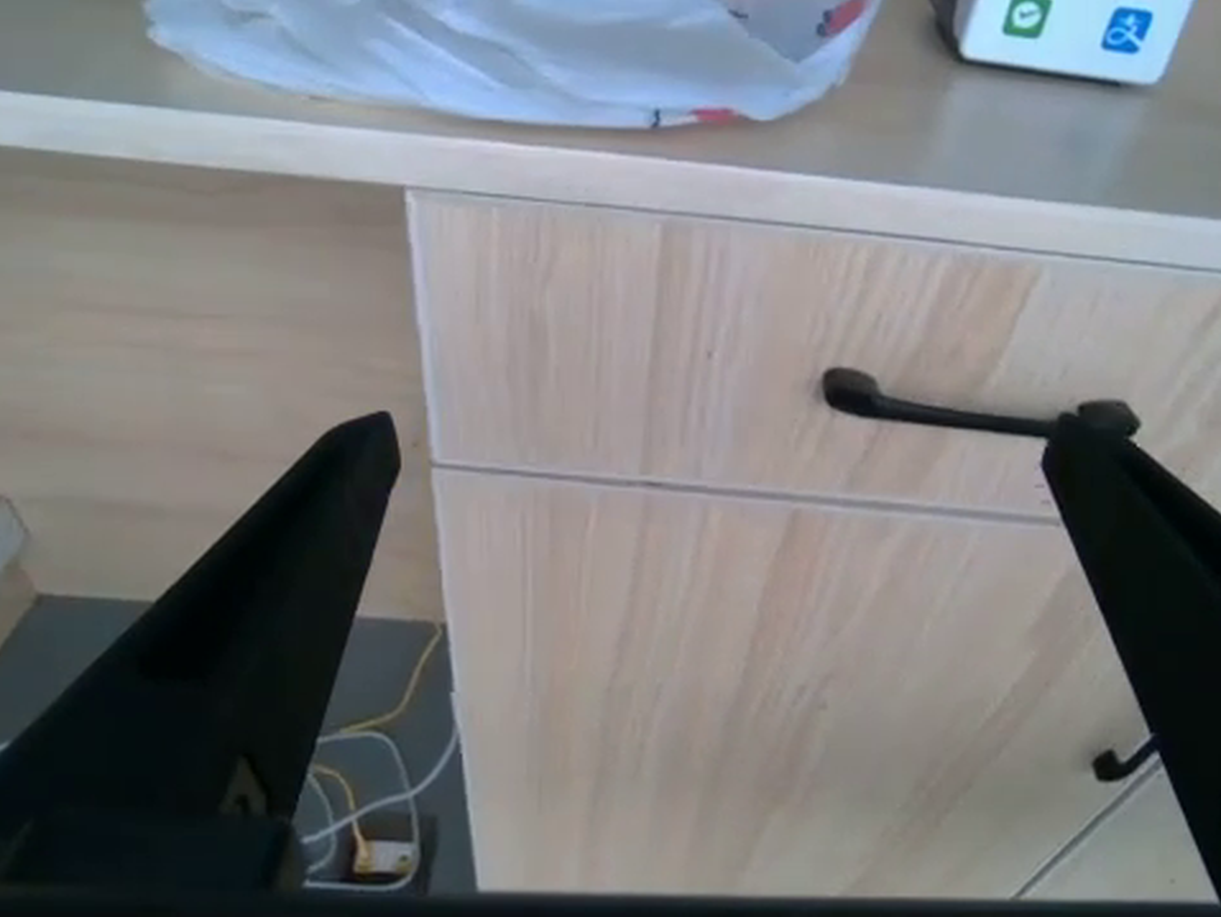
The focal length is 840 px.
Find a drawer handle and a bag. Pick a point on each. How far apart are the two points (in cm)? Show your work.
Drawer handle: at (851, 392), depth ≈ 31.1 cm
Bag: at (606, 62), depth ≈ 25.2 cm
Difference in the image plane ≈ 12.9 cm
Depth difference = 31.1 - 25.2 = 5.9 cm
Straight-line distance = sqrt(difference in the image plane^2 + depth difference^2) = sqrt(12.9^2 + 5.9^2) = 14.2 cm
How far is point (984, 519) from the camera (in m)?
0.370
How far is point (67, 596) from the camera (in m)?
1.202
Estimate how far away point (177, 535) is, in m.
1.111
